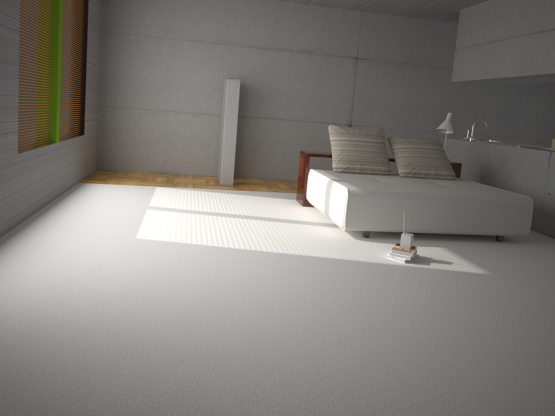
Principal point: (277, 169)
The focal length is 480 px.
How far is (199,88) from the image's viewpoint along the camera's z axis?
27.2 feet

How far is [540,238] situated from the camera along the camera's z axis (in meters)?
5.63

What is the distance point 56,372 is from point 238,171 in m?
6.55

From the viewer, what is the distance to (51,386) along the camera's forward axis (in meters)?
2.03

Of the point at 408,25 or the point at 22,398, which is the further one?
the point at 408,25

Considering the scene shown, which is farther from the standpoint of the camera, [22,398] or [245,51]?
[245,51]

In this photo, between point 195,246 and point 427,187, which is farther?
point 427,187

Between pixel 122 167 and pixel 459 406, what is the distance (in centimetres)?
713

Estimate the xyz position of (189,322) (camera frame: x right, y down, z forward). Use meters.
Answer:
(-0.50, 0.87, 2.73)

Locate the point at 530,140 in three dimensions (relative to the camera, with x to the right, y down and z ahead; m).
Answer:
(5.06, -0.59, 9.58)

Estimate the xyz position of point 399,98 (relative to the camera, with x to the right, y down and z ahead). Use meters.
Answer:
(2.29, -1.33, 8.98)

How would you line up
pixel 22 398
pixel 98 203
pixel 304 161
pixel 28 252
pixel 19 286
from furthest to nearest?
pixel 304 161 > pixel 98 203 > pixel 28 252 > pixel 19 286 > pixel 22 398

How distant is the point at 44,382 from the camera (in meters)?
2.05

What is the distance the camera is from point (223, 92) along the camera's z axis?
839 cm

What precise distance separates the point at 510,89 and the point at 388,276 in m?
7.08

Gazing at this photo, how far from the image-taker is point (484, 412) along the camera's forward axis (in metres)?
2.09

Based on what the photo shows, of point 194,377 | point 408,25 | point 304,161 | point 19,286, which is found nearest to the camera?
point 194,377

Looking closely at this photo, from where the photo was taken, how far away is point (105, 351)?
2345 mm

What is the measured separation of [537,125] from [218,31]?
6.54 m

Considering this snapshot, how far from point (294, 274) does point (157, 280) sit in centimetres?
102

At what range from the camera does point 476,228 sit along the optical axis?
5.12m

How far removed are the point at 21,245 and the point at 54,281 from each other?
90cm

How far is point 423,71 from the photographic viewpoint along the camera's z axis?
29.5 ft
